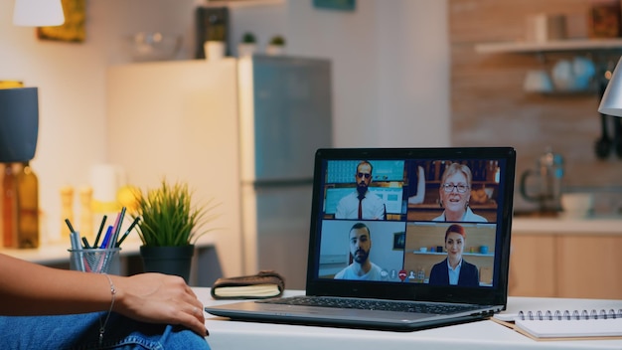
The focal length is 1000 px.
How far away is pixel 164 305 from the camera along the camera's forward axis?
148 cm

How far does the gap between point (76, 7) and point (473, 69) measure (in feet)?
6.41

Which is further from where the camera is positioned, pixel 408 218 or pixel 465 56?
pixel 465 56

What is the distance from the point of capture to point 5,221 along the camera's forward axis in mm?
3807

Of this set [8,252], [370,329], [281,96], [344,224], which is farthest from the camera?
[281,96]

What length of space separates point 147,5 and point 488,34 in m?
1.67

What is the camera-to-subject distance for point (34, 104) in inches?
83.9

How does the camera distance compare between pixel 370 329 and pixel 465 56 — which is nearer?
pixel 370 329

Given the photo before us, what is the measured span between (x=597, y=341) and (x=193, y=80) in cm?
314

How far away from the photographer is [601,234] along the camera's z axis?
13.6 ft

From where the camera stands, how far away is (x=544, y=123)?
4844 mm

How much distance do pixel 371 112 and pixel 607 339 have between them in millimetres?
3796

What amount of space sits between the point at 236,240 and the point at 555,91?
170cm

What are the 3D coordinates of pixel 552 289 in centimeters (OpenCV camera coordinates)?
(103, 49, 426)

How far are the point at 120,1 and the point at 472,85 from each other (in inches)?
69.4

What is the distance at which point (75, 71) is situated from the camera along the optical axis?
14.4ft

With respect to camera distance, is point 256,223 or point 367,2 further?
point 367,2

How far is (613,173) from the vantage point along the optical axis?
4.70 m

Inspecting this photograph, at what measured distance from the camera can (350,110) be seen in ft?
16.8

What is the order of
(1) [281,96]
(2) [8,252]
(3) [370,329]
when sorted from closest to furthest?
(3) [370,329] < (2) [8,252] < (1) [281,96]

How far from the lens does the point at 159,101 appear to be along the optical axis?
4453 mm

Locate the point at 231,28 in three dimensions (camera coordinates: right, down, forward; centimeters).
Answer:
(-39, -72, 489)

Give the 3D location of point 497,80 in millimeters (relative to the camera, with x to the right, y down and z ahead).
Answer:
(919, -468, 4938)
